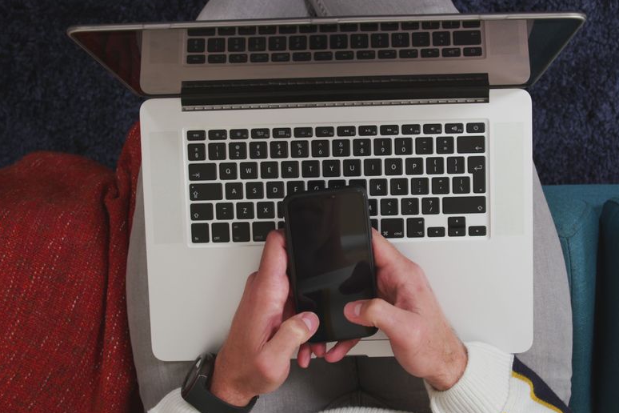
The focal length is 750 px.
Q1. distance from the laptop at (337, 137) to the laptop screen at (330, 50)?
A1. roughly 0.077m

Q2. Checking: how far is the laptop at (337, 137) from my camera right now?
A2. roughly 0.651m

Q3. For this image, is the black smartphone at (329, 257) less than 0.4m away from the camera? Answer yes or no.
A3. no

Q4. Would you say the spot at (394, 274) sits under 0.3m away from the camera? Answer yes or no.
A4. no

